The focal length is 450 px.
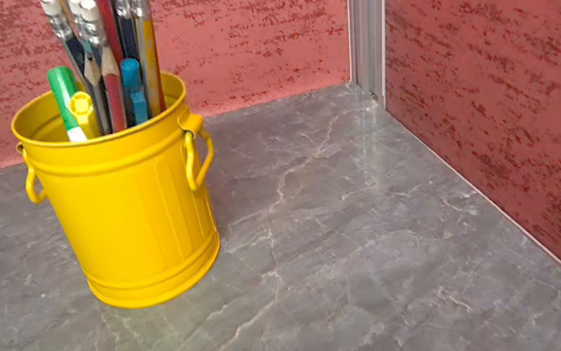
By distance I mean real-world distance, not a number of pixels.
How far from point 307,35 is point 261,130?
0.134 meters

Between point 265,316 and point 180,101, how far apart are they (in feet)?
0.430

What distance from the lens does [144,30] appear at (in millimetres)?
224

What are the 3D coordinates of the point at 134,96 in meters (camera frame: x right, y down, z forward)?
(-0.072, -0.037, 0.239)

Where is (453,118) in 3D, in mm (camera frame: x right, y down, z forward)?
(169, -51, 424)

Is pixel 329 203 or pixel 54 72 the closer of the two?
pixel 54 72

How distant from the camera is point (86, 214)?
27.3cm

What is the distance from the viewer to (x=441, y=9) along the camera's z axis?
1.310 ft

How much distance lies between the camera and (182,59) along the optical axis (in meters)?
0.502

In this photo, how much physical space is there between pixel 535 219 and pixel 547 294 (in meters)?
0.108

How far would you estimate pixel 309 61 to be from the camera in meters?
0.544

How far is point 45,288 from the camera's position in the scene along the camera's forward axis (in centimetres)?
33.6

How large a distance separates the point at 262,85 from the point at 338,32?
0.351 feet

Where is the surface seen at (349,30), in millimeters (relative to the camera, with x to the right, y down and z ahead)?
(84, -160, 537)

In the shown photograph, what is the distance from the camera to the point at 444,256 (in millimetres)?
300

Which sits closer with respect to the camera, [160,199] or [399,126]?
[160,199]

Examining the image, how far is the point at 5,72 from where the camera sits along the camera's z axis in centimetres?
46.5

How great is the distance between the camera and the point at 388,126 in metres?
0.447

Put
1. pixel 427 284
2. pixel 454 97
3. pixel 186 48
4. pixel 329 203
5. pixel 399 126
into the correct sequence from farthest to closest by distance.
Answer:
pixel 186 48, pixel 399 126, pixel 454 97, pixel 329 203, pixel 427 284

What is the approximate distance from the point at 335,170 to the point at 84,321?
219 mm

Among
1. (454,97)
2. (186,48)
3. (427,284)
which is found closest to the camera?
(427,284)

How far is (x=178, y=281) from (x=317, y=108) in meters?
0.251
